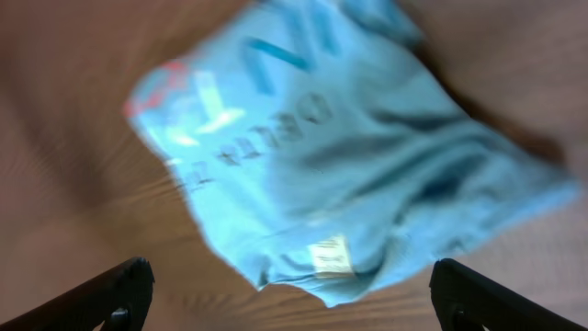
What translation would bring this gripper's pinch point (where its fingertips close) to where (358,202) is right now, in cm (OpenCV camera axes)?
(4.2, -1.1, 8.9)

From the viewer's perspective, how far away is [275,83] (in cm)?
16.5

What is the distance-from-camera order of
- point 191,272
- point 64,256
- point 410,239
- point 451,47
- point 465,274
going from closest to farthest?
1. point 465,274
2. point 451,47
3. point 410,239
4. point 191,272
5. point 64,256

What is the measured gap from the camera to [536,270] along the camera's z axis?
0.630 feet

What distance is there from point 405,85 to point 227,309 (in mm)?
353

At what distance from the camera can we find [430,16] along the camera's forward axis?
0.511 ft

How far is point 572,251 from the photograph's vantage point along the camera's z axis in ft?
0.58

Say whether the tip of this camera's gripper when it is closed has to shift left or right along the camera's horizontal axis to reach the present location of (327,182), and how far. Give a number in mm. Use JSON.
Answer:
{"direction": "right", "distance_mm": 22}

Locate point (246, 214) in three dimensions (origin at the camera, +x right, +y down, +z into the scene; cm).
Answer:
(-3.2, 3.6, 21.1)

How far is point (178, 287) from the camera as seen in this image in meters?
0.42

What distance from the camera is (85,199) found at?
41.7 centimetres

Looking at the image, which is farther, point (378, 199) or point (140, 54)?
point (140, 54)

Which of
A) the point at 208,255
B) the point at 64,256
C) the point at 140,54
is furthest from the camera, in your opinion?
the point at 64,256

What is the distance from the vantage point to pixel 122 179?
1.161ft

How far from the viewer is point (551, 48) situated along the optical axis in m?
0.14

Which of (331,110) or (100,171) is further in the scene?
(100,171)

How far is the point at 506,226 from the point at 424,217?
59 millimetres

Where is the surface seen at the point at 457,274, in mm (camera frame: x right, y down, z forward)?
(46, 30, 82)

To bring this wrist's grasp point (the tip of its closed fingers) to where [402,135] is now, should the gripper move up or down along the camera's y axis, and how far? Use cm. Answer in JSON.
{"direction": "up", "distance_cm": 5.1}

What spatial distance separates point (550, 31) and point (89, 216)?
20.98 inches

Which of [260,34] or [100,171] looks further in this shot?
[100,171]

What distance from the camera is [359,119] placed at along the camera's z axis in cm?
16.6

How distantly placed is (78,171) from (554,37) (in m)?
0.48

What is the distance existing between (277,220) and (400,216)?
0.258 ft

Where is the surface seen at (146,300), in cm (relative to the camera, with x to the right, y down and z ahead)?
(-4.5, 4.2, 9.2)

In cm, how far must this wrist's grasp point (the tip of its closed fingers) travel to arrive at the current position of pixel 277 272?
14.5

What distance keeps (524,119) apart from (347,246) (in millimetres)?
125
